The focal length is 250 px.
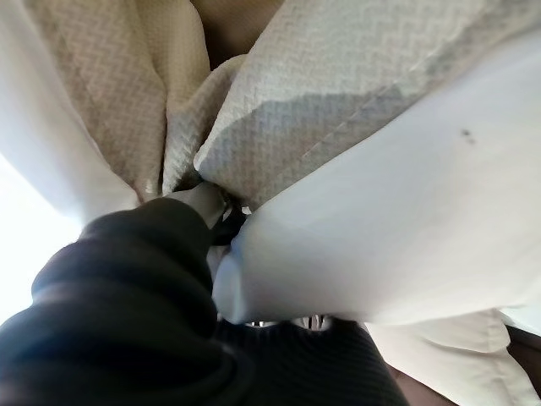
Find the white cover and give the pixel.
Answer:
(397, 245)

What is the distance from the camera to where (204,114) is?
95 millimetres

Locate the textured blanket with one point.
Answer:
(339, 84)

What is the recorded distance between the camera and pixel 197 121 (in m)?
0.095

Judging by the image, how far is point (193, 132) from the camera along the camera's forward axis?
96 mm
